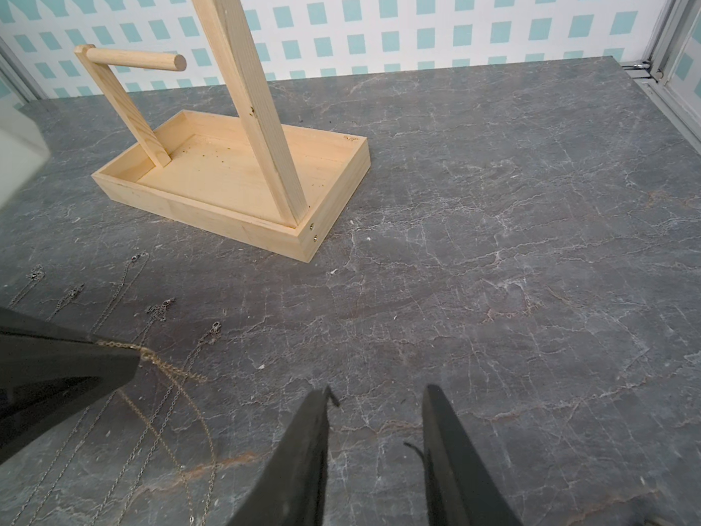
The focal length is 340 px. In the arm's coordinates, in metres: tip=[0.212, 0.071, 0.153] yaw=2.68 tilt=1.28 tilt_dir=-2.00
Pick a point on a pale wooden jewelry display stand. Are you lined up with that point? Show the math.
Pale wooden jewelry display stand: at (234, 178)
Going straight down, the gripper lands at: (407, 516)
Error right in the image ≈ -0.200 m
Error up in the image ≈ 0.317 m
Image right, in the arm's axes = (cos(yaw), sin(yaw)) = (cos(2.68), sin(2.68)) = (-0.895, 0.445)
Image up, in the arm's axes = (-sin(yaw), cos(yaw)) = (-0.445, -0.895)
Move = error right × image right + error up × image up = -0.200 × (-0.895, 0.445) + 0.317 × (-0.445, -0.895) = (0.038, -0.373) m
New position = tip + move = (0.212, 0.071) + (0.038, -0.373) = (0.250, -0.302) m
Length of the move = √(0.038² + (-0.373)²) = 0.375 m
Lined up (within 0.02 m)? 0.375 ≥ 0.02, so no
